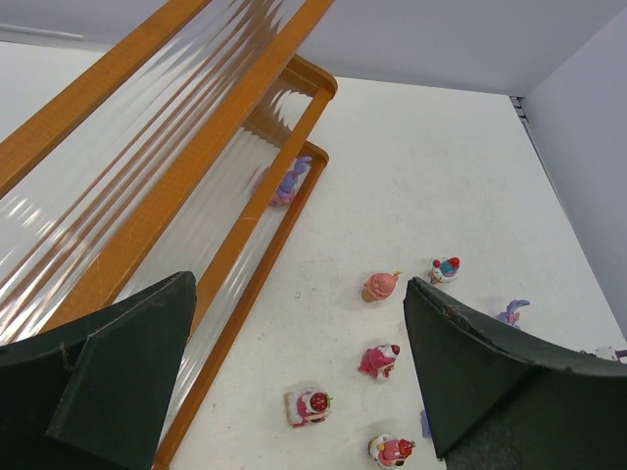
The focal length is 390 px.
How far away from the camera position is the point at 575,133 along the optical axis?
0.861m

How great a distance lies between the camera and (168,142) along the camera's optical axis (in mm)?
276

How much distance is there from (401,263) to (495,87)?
58.4cm

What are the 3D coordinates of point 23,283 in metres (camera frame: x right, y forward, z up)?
(-0.161, 0.212, -0.025)

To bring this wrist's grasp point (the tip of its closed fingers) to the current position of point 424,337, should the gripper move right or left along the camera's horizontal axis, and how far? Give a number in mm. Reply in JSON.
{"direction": "right", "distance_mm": 41}

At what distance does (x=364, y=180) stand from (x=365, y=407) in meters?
0.370

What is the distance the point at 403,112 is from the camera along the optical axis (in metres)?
0.791

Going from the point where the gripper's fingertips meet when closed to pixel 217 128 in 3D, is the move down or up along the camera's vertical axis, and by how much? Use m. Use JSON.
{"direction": "up", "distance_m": 0.097}

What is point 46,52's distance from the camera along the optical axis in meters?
0.583

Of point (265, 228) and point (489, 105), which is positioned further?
point (489, 105)

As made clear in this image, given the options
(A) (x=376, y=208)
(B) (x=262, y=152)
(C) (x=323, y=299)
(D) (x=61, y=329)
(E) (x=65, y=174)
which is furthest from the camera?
(A) (x=376, y=208)

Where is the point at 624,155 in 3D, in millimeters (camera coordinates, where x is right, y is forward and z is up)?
(630, 766, 170)

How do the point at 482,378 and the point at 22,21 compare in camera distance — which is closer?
the point at 482,378

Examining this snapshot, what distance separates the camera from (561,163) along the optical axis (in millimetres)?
890

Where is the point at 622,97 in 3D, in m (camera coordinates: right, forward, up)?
(0.628, 0.769, 0.287)

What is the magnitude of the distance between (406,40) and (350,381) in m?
0.639

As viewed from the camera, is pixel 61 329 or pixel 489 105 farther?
pixel 489 105

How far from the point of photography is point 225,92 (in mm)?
308

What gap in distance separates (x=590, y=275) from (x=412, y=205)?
0.411 meters

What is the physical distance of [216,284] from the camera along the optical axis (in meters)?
0.364

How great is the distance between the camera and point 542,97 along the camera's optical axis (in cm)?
94.0

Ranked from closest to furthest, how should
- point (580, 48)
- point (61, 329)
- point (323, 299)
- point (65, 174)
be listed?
point (61, 329) → point (65, 174) → point (323, 299) → point (580, 48)

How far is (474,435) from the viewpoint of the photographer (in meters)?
0.085

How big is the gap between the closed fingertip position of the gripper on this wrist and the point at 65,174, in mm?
183

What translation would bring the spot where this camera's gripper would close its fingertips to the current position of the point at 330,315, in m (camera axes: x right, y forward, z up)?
(0.033, 0.408, -0.093)

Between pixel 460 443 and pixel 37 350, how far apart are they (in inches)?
3.77
